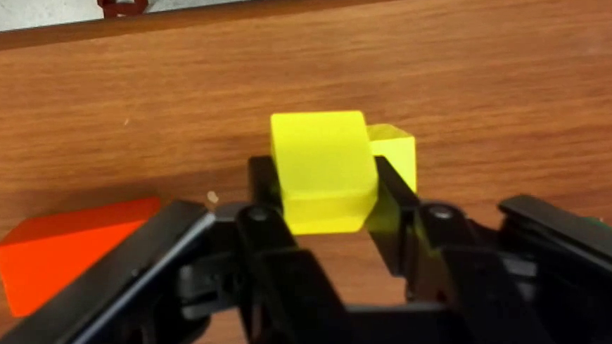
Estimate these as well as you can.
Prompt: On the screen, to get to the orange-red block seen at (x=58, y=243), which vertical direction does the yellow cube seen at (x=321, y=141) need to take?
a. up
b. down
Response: b.

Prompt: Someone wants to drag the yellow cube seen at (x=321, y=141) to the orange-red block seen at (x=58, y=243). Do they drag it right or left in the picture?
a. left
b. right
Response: a.

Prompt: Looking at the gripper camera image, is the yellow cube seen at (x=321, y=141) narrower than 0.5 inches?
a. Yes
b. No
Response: b.

